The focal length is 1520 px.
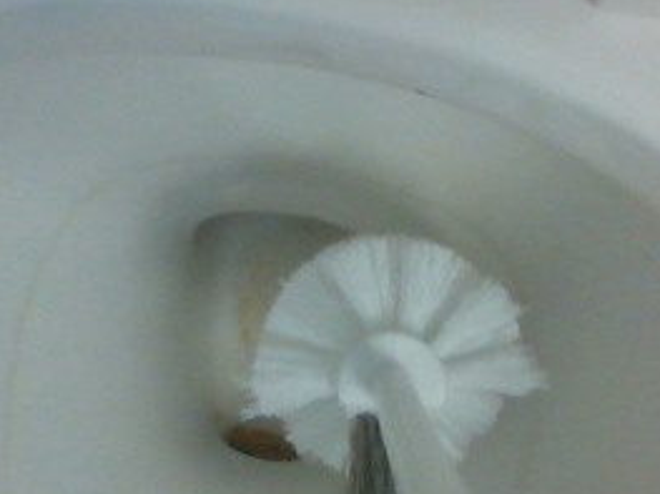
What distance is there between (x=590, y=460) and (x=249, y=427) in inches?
6.58

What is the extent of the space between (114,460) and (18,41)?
216 millimetres

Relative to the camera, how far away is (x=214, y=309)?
59.0 centimetres

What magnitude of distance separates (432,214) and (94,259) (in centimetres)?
11.2

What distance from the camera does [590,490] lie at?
449mm

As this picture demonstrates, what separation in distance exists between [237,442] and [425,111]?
0.194 m

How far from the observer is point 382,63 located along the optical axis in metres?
0.337

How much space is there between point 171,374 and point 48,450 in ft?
0.214

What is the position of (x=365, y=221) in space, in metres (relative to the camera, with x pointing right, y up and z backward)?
(0.012, 0.008, -0.512)

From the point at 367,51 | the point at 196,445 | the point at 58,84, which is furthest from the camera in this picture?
the point at 196,445

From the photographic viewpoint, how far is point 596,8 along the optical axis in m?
0.319

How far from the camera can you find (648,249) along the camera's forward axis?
393 mm

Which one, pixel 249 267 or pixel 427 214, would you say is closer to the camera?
pixel 427 214

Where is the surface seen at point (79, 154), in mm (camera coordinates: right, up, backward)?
(-75, 28, -454)

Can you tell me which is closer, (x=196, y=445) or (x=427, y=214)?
(x=427, y=214)

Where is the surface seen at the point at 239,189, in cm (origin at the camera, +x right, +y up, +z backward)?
(-3.0, 1.9, -50.3)

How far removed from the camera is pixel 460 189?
46.3 cm

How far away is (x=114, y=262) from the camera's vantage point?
1.669ft

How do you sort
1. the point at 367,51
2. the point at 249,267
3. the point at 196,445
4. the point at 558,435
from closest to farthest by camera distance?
the point at 367,51, the point at 558,435, the point at 196,445, the point at 249,267

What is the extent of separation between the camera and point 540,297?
1.548 ft

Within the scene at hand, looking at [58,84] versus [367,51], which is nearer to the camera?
[367,51]

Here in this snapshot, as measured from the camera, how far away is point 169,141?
457mm

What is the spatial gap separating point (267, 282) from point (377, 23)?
0.294 meters
